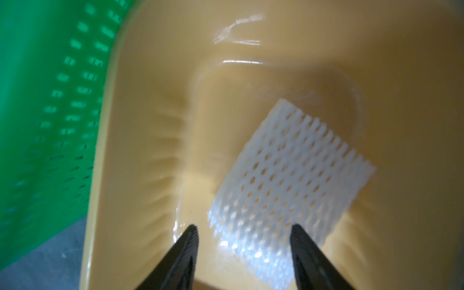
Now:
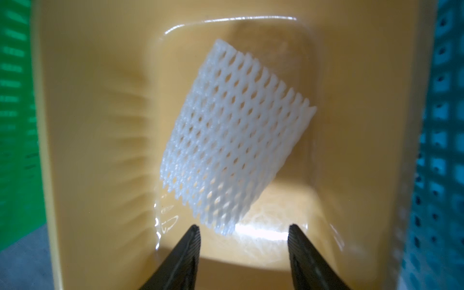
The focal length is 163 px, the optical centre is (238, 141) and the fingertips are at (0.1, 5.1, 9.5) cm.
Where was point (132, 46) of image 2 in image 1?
[184, 74]
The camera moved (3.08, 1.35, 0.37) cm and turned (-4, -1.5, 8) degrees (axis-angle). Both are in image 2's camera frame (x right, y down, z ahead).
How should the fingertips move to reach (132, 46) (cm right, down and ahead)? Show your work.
Same point in image 1: (184, 74)
Lens distortion: small
Without the rotation = (184, 74) rotated by (4, 1.5, -8) degrees = (177, 69)
Parallax in x = 177 - 132 = 45 px
Pixels from centre = 177 - 238 = -61 px
Depth = (focal length * move right - pixels from centre * move ahead) / parallax = (163 * 3.08 - (-61) * 0.37) / 45 = (502.04 - (-22.57)) / 45 = 524.61 / 45 = 11.7 cm
Right of the camera: about -7.7 cm
Down from the camera: about -6.4 cm
From the fingertips = (right, down, depth) - fingertips = (-7.7, -6.4, 11.7) - (0.1, 5.1, 9.5) = (-7.8, -11.5, 2.2) cm
Between the fingers? no
